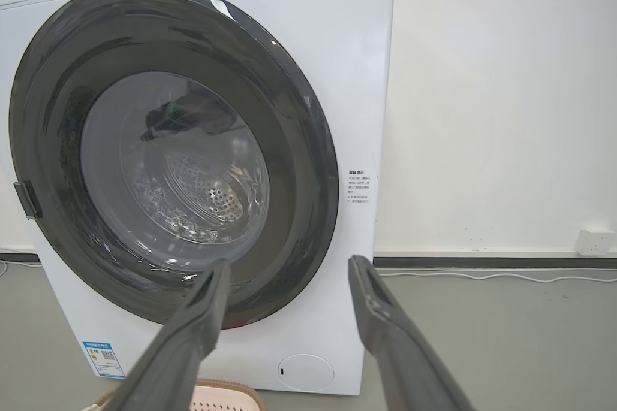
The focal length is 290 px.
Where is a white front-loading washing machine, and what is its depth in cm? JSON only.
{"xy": [182, 112], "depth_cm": 41.5}
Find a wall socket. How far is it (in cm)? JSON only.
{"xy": [595, 240], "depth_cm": 96.8}
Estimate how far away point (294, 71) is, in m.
0.347
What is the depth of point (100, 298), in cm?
57.5
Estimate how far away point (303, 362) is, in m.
0.585
